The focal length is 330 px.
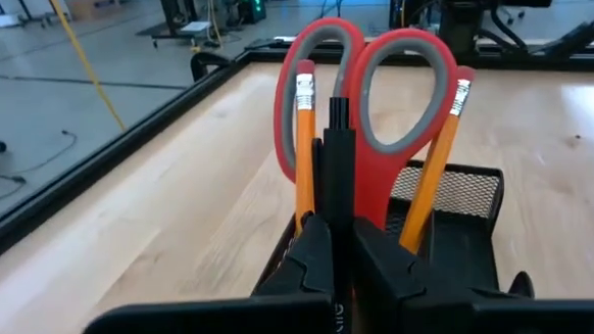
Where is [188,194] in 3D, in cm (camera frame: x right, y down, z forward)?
(-10.3, 2.6, 31.8)

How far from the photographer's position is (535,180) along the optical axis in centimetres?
28.9

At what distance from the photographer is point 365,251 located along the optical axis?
7.8 cm

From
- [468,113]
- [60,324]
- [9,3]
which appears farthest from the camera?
[9,3]

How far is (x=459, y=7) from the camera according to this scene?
48.3 centimetres

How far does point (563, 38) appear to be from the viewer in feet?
1.561

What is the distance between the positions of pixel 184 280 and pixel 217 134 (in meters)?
0.213

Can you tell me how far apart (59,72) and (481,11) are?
4277 millimetres

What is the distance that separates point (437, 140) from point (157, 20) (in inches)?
226.62

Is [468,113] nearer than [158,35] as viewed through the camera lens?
Yes

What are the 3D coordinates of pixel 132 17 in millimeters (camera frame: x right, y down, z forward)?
(-2569, -2325, 5254)

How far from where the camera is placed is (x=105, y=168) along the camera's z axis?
1.190 feet

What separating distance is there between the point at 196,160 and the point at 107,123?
98.69 inches

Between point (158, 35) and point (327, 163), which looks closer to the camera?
point (327, 163)

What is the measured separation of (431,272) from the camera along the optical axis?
0.067 metres

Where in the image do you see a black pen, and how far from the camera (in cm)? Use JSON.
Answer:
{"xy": [337, 158], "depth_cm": 9.9}

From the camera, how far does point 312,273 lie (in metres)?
0.067

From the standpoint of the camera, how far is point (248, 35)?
4.147 m
